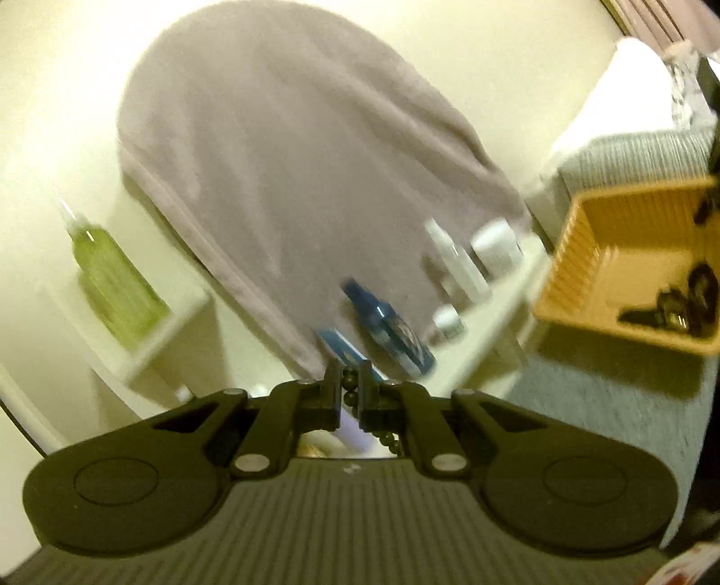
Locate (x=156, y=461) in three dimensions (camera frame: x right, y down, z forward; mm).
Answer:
(-40, 36, 53)

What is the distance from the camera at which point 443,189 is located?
427mm

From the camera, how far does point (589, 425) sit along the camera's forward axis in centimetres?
25.1

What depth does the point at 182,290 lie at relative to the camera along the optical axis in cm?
32.0

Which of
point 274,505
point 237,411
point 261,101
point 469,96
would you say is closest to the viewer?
point 274,505

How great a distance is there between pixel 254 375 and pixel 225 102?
0.311 m

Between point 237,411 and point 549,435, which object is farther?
point 237,411

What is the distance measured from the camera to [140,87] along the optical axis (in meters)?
0.284

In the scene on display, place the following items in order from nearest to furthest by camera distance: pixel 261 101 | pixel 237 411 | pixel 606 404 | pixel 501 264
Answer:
pixel 237 411 < pixel 606 404 < pixel 261 101 < pixel 501 264

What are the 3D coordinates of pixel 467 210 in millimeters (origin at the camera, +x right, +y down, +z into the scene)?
(161, -104, 441)

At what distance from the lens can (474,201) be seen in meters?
0.446

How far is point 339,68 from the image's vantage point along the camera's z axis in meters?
0.365

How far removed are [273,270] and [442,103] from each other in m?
0.334

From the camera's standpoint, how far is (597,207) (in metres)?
0.369

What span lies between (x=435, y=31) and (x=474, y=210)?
1.267 ft

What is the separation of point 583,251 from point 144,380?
1.833 feet

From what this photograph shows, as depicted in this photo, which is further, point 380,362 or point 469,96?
point 469,96

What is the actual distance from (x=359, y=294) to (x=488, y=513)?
12.37 inches

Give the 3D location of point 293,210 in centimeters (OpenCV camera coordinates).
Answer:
(-6.4, -8.2, 35.6)

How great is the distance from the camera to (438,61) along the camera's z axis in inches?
19.35

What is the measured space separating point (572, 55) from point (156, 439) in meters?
1.227

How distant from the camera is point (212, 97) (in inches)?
12.37
